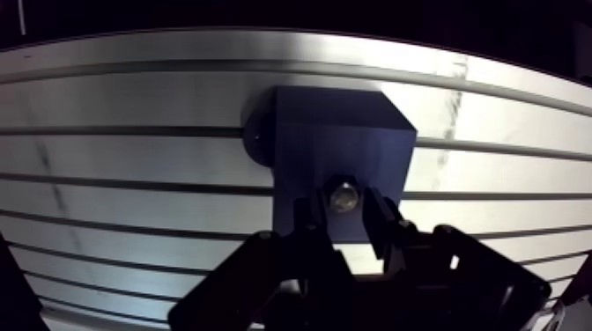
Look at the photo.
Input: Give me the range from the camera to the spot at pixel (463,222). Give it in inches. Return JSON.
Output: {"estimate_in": 11.4}
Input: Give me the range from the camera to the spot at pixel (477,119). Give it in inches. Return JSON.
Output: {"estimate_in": 9.3}
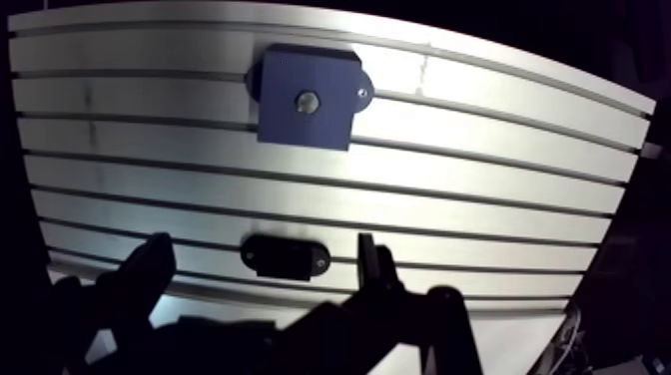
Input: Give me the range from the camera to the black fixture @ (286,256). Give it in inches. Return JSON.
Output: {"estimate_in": 16.9}
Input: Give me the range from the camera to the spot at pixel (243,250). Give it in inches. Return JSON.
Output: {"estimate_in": 16.9}
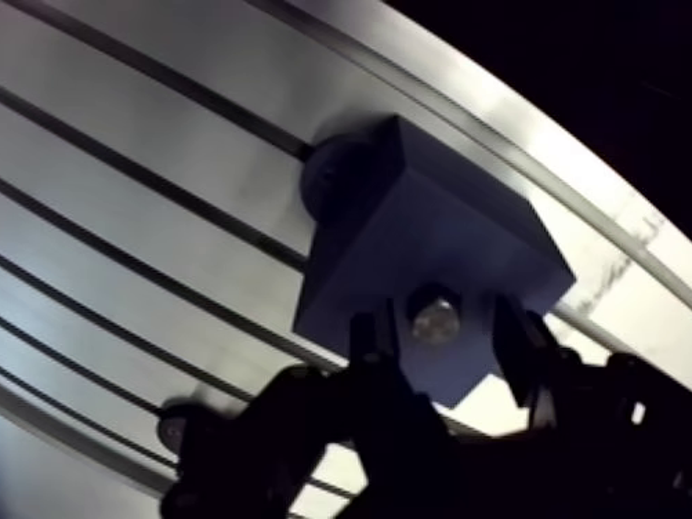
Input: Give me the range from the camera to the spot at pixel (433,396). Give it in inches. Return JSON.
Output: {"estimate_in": 7.9}
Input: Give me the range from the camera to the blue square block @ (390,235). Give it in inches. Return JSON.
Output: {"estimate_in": 6.7}
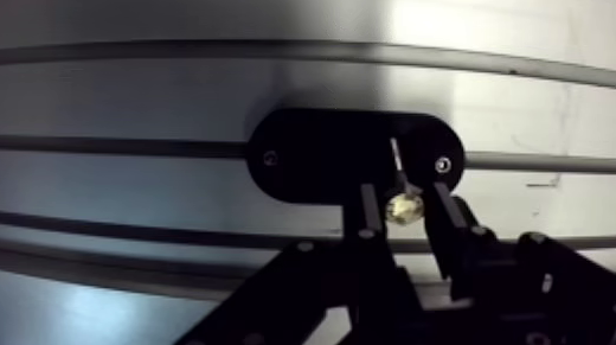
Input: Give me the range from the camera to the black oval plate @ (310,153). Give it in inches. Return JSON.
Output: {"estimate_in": 8.3}
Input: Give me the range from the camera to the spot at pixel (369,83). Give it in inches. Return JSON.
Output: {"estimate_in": 8.2}
